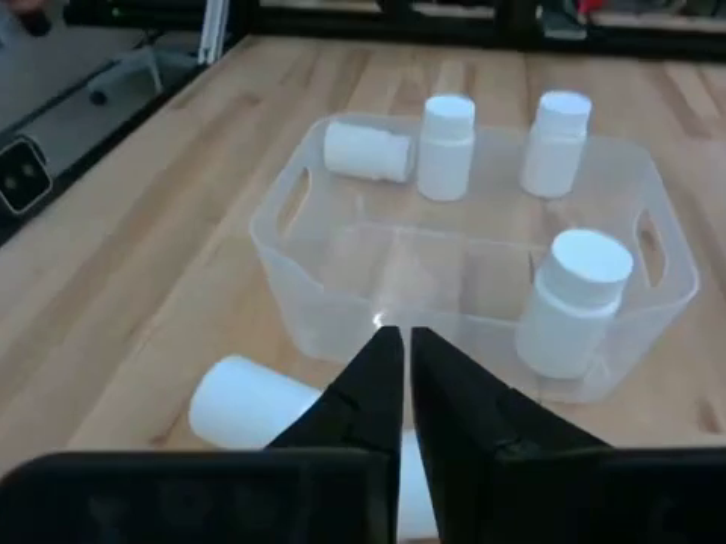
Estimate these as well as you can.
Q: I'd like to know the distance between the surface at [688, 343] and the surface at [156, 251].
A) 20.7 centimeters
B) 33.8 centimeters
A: B
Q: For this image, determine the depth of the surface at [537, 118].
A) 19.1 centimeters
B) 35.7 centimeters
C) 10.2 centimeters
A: B
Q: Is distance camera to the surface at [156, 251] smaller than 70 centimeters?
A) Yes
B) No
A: A
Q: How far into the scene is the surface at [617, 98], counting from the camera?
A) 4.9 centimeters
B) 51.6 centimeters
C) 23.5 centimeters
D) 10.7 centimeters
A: B
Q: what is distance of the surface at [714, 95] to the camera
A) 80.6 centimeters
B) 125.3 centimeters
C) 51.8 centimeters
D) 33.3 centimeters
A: C
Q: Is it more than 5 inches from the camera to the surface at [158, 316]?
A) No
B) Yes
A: B
